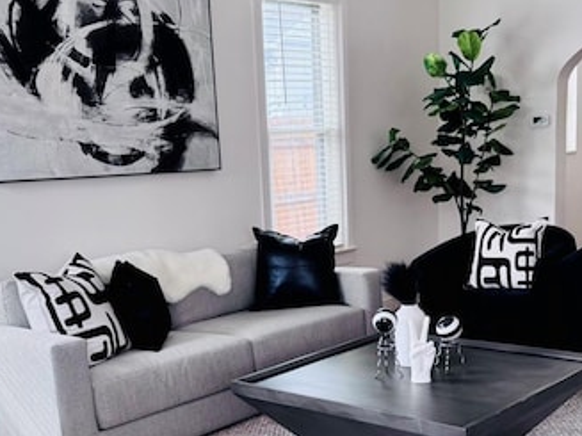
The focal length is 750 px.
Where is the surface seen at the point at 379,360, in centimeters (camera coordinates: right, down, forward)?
(37, 59, 311)

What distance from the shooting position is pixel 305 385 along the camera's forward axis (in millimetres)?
2831

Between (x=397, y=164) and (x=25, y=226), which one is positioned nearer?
(x=25, y=226)

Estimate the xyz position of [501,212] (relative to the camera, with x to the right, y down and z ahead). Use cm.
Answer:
(169, -4, 615)

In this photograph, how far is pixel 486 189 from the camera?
5.80 meters

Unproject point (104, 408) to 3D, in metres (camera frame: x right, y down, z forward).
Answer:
(-0.75, 0.76, 2.93)

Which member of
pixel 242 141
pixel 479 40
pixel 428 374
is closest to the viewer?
pixel 428 374

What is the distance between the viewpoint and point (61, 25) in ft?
12.6

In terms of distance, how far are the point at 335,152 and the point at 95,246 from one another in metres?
2.08

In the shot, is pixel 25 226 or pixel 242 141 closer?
pixel 25 226

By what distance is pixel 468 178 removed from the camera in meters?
6.23

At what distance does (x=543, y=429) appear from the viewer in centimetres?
332

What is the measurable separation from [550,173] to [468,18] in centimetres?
141

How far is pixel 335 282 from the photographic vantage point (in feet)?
14.1

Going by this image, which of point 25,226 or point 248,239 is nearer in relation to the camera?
point 25,226

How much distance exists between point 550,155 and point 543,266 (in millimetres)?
1935

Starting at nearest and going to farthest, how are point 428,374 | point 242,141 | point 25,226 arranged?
point 428,374
point 25,226
point 242,141

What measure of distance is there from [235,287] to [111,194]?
2.82 ft

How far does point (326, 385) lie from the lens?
2830 mm

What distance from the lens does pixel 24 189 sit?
3.70 meters

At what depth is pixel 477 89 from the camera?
6.09 metres

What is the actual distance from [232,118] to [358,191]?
1.33m

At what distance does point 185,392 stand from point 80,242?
45.5 inches
